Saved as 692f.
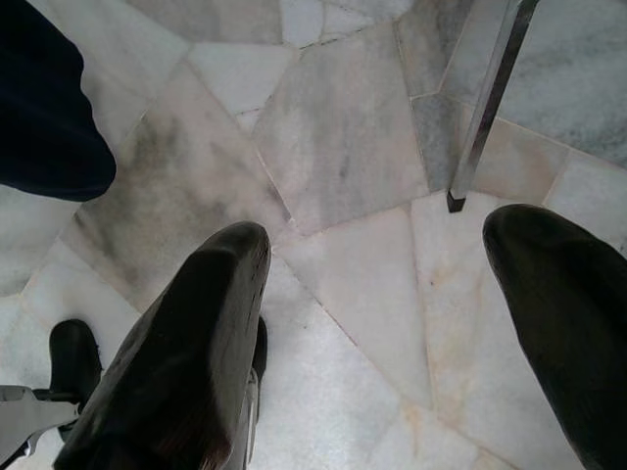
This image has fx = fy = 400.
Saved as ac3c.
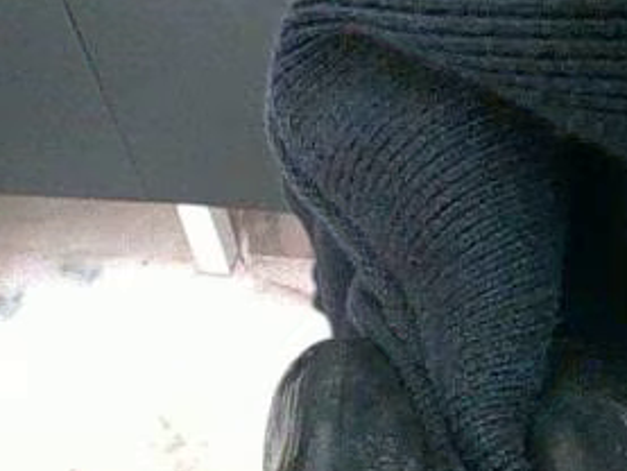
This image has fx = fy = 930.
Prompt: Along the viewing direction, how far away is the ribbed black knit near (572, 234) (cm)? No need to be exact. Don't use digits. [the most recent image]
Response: Eight centimetres.

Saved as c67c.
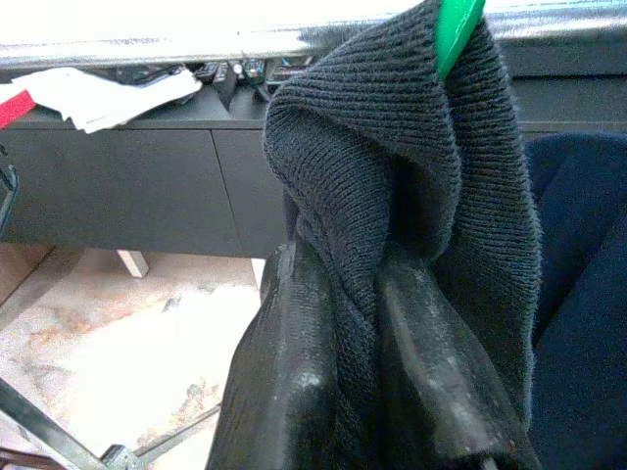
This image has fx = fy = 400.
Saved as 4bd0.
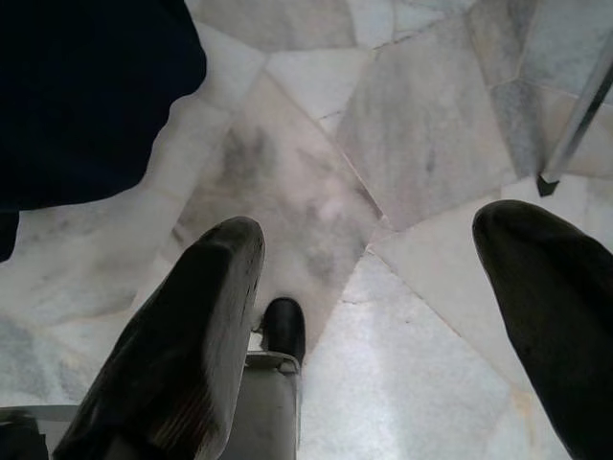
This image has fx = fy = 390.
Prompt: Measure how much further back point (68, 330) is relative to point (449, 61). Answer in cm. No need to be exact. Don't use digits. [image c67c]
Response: Ninety-five centimetres.

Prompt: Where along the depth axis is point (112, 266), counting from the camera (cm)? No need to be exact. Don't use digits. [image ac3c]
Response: One hundred nine centimetres.

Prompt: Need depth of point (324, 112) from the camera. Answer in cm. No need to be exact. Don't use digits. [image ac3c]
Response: Eight centimetres.

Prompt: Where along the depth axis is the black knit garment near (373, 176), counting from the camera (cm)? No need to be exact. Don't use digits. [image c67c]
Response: Seven centimetres.

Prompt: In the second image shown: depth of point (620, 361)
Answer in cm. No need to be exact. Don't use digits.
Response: Eight centimetres.

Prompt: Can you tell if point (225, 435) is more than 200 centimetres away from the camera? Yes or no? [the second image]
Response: No.

